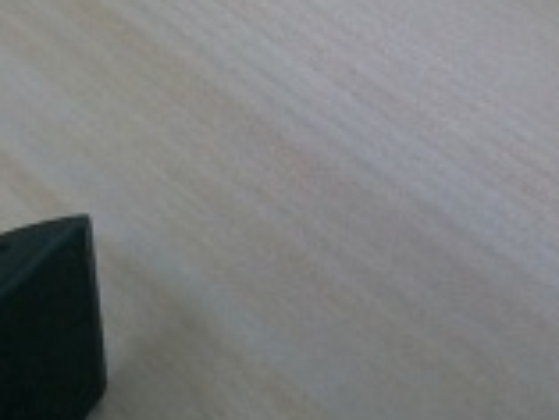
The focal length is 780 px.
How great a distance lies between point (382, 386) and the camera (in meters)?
0.096

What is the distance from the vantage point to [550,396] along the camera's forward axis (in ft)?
0.302

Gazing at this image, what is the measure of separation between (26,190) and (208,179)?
0.026 m

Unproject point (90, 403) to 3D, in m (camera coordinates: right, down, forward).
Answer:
(-0.022, 0.023, 0.098)

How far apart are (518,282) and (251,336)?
0.035 metres

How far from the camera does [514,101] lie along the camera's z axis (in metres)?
0.110

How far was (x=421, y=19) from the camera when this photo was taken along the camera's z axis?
119 millimetres

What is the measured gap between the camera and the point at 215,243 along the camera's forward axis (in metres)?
0.108

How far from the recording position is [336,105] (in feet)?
0.375

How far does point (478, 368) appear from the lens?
0.095m

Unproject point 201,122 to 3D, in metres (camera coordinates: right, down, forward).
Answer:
(-0.011, -0.013, 0.116)

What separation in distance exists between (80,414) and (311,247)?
0.114 feet

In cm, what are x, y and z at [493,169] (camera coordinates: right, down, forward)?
(3.0, -0.6, 10.6)

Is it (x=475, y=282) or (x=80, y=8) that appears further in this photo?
(x=80, y=8)

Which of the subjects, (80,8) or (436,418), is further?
(80,8)

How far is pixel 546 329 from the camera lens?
96mm

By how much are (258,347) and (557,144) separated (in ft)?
0.165

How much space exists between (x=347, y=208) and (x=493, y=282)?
0.022 meters

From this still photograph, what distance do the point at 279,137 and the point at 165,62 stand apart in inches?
0.90

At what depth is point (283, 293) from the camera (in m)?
0.103
